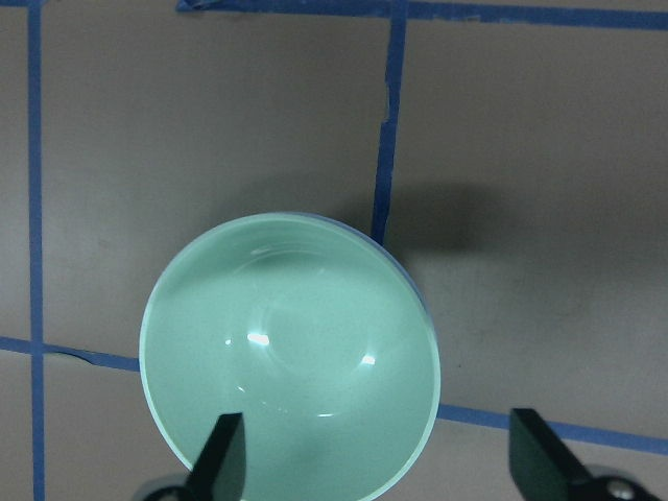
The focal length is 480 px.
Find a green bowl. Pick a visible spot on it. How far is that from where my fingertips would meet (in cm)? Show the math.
Where the fingertips would meet: at (374, 425), depth ~ 16.0 cm
Green bowl: at (284, 320), depth ~ 30.7 cm
Forward = object depth - fingertip depth = 30.7 - 16.0 = 14.7 cm
Right of the fingertips ~ -4.6 cm
Down from the fingertips ~ -1.4 cm
Straight-line distance = sqrt(forward**2 + right**2 + down**2) = sqrt(14.7**2 + (-4.6)**2 + (-1.4)**2) = 15.5 cm
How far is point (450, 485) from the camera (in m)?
0.315
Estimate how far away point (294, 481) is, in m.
0.262
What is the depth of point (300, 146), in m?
0.302
